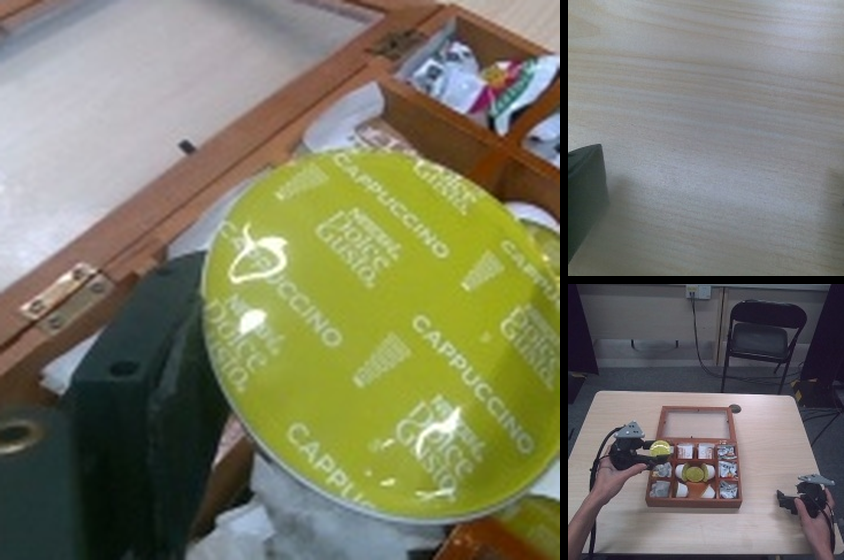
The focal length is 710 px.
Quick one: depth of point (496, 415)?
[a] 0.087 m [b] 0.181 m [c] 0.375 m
a
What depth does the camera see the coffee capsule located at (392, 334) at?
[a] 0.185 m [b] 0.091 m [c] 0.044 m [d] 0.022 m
b
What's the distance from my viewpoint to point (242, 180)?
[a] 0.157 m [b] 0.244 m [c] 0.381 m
b
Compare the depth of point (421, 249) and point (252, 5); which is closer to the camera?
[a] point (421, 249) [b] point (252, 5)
a
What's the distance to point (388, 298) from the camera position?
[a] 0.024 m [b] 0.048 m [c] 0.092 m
c
